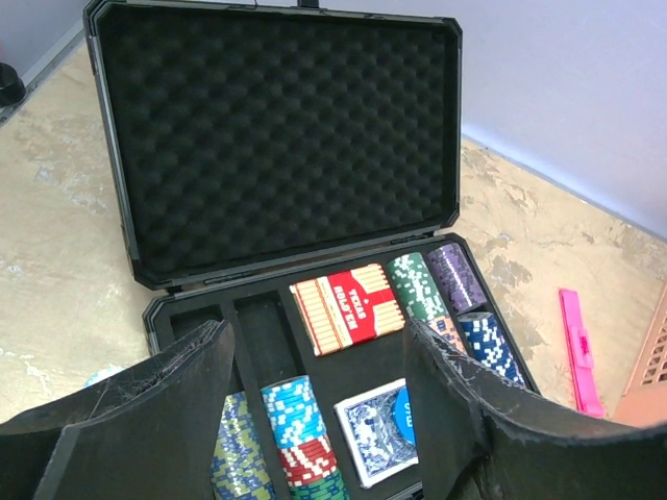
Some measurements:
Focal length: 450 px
Q1. How far to go forward till I'm level with the lid at (279, 106) (cm)?
A1. 27.6cm.

Q2. How far left or right of the fingertips is the lid at (279, 106) (cm)?
A2. 4.5cm to the left.

